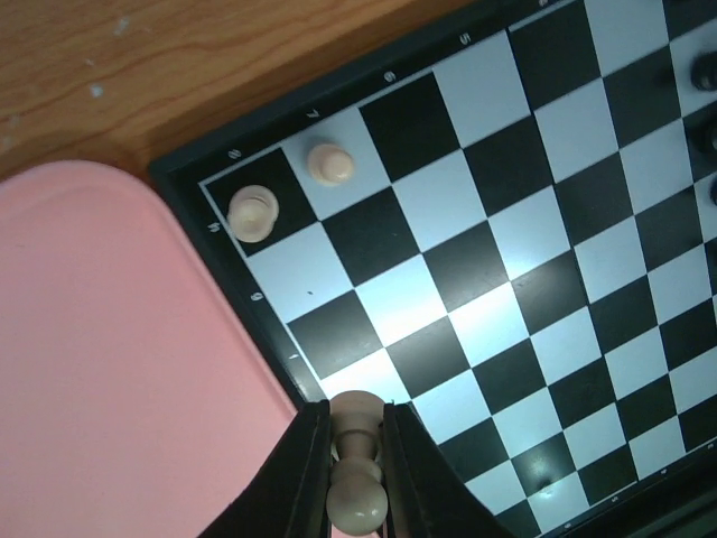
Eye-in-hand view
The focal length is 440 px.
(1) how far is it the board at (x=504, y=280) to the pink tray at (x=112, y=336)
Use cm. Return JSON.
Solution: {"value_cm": 17.1}
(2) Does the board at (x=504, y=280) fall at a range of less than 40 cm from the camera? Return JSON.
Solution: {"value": true}
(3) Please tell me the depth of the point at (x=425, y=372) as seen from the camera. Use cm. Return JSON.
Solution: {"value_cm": 20.1}
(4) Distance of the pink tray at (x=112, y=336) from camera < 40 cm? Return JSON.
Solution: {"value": true}
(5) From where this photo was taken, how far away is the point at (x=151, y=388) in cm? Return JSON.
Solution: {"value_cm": 19.3}
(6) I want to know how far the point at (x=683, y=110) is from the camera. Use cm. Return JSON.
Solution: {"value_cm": 18.6}
